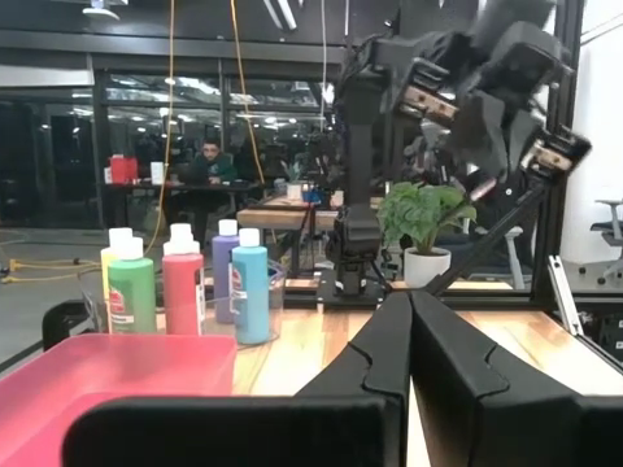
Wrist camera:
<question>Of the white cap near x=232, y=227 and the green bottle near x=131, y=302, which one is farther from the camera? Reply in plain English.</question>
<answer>Between the green bottle near x=131, y=302 and the white cap near x=232, y=227, the greater distance from the camera belongs to the white cap.</answer>
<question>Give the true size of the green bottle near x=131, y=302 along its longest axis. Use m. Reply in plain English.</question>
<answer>The longest measurement of the green bottle near x=131, y=302 is around 0.116 meters.</answer>
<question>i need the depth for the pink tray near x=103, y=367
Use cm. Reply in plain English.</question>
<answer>Looking through the camera, the pink tray near x=103, y=367 is about 49.3 centimeters away.</answer>
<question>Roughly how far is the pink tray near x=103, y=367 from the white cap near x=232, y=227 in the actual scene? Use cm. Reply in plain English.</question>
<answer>The white cap near x=232, y=227 lies at a distance from the pink tray near x=103, y=367 of about 26.4 centimeters.</answer>
